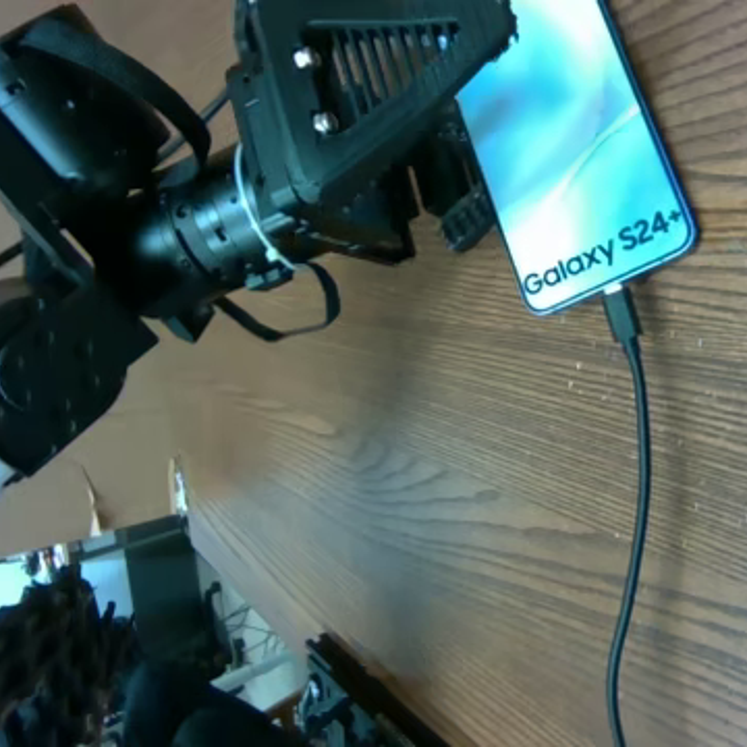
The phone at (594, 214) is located 22.1 cm from the end effector's fingertips.
